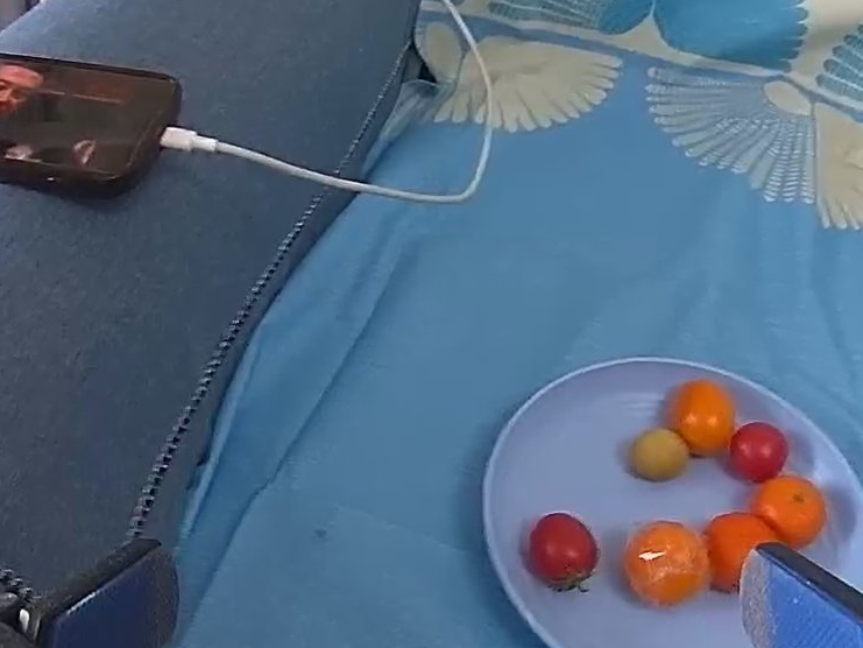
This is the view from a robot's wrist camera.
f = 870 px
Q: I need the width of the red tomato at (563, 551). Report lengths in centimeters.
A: 3.3 cm
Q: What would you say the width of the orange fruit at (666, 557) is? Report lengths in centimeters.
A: 3.8 cm
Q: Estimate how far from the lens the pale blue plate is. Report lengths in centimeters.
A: 42.7 cm
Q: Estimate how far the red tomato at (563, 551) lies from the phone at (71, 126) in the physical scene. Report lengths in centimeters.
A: 27.8 cm
